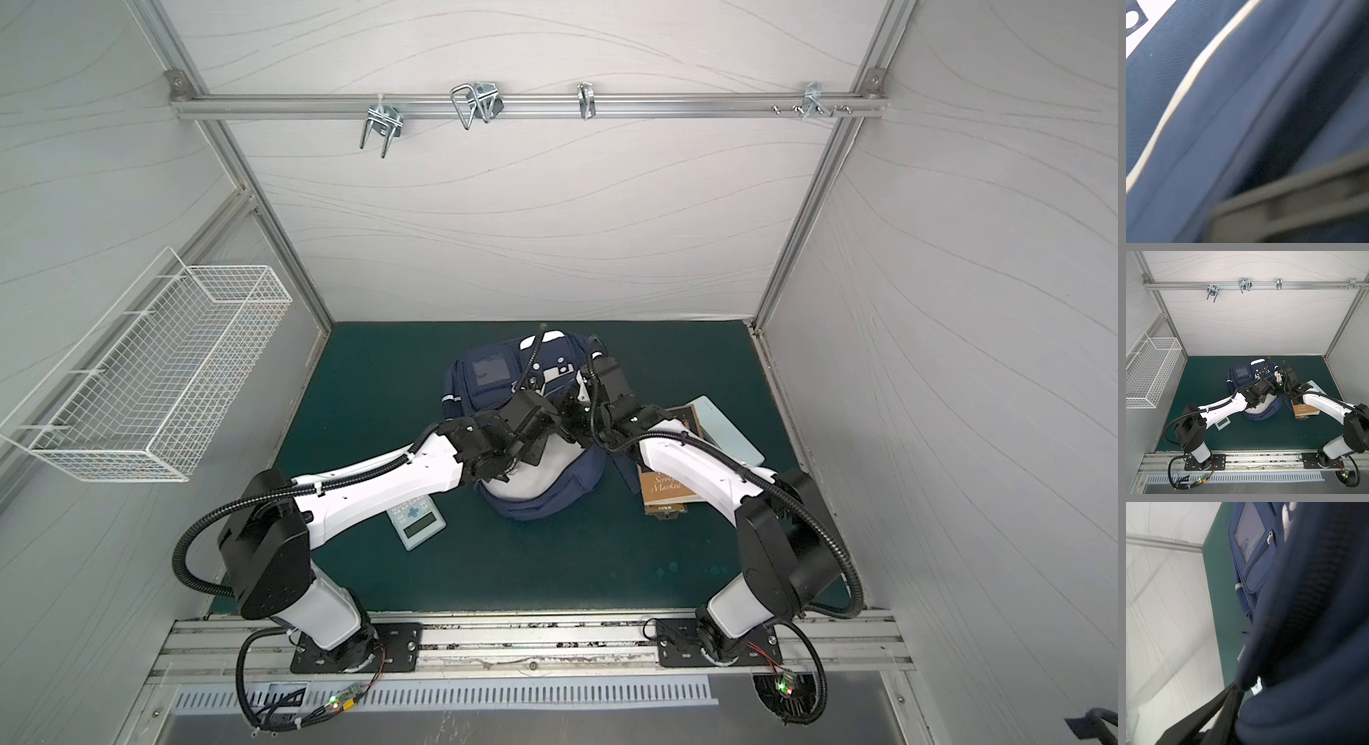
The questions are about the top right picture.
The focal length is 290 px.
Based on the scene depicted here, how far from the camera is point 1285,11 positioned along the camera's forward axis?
0.349ft

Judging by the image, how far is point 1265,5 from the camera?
0.106 metres

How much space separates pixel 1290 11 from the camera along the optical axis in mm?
107

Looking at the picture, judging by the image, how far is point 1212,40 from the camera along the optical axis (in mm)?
114

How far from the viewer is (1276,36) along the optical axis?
10.7 centimetres

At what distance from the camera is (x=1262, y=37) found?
4.19 inches
